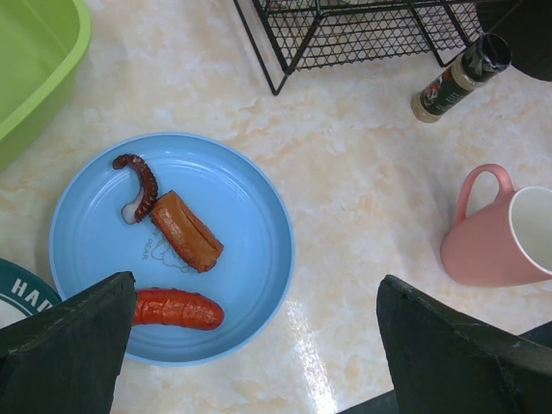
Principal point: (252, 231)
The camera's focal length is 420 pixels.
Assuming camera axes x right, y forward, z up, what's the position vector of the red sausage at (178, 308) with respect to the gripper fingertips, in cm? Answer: (-5.8, 17.5, -4.0)
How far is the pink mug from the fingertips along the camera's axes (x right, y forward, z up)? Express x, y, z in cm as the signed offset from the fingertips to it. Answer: (21.7, 18.9, 0.8)
